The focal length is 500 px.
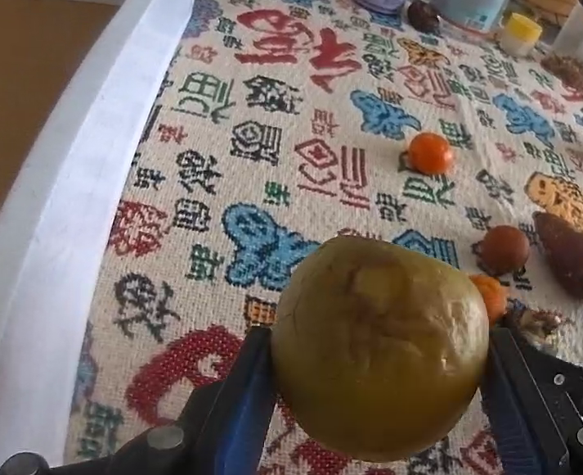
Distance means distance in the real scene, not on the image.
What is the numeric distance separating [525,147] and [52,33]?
0.43 meters

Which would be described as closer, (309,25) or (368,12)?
(309,25)

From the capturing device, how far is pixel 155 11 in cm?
25.5

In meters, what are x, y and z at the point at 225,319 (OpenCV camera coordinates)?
(-0.033, 0.040, 0.247)

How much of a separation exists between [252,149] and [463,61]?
31.4 cm

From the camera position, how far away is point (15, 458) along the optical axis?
73 millimetres

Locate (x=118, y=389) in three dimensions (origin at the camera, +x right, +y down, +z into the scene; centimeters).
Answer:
(-7.9, 6.7, 21.1)

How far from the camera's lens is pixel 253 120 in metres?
0.35

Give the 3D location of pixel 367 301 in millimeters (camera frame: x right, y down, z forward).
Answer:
(15, 13, 100)

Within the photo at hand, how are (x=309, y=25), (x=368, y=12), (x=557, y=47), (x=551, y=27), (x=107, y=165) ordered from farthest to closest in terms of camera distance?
(x=551, y=27)
(x=557, y=47)
(x=368, y=12)
(x=309, y=25)
(x=107, y=165)

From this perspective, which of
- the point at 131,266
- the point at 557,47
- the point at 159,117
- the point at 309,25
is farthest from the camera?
the point at 557,47

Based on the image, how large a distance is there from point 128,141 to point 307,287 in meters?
0.20

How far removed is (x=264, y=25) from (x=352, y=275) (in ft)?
1.33

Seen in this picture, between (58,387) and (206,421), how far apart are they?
0.13 metres

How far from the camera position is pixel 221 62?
39.2 cm

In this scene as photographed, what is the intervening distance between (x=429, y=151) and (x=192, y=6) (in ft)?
0.83

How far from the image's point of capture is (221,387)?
0.09 m

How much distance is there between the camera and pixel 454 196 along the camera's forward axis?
0.35m

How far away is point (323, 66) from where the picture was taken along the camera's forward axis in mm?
427

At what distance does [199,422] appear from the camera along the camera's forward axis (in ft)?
0.28

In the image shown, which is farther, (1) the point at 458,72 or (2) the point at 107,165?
(1) the point at 458,72

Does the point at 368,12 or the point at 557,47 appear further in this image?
the point at 557,47

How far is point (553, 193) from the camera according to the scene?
38.7 centimetres
